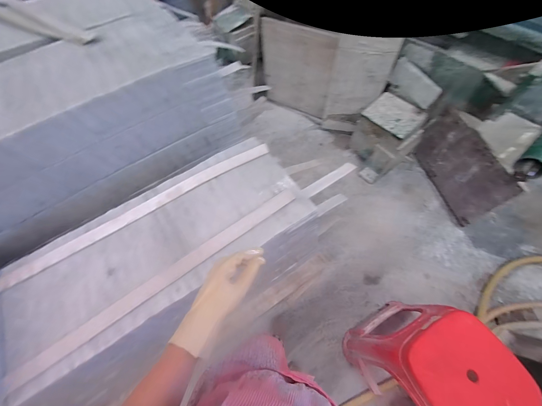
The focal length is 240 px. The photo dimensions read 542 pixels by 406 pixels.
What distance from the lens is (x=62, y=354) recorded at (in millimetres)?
464

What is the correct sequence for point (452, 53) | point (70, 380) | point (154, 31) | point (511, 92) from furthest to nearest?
point (452, 53)
point (511, 92)
point (154, 31)
point (70, 380)

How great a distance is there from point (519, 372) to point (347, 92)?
146.5cm

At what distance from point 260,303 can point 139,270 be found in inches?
20.87

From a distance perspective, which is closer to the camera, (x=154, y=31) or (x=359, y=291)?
(x=154, y=31)

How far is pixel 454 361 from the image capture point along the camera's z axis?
2.308 feet

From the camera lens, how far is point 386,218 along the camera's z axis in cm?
138.8

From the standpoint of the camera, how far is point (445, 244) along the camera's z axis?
1287 millimetres

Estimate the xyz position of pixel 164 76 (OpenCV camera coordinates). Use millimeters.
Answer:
(-251, -299, 558)

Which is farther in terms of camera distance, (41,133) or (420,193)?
(420,193)

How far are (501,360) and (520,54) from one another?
1205mm

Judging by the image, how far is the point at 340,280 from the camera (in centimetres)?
126.4

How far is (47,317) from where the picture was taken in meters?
0.507

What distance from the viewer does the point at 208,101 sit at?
687 mm

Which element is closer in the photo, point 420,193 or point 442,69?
point 442,69

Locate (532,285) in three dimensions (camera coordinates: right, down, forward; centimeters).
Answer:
(128.1, 40.4, 115.9)

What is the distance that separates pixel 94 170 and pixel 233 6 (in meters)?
1.969

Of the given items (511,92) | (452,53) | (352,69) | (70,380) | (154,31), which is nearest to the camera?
(70,380)

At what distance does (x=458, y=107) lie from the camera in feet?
3.971

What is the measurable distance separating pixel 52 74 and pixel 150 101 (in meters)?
0.238

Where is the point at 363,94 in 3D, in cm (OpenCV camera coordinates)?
(59.5, -70.1, 152.5)

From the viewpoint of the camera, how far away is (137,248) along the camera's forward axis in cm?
56.5

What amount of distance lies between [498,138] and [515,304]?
46.53 inches
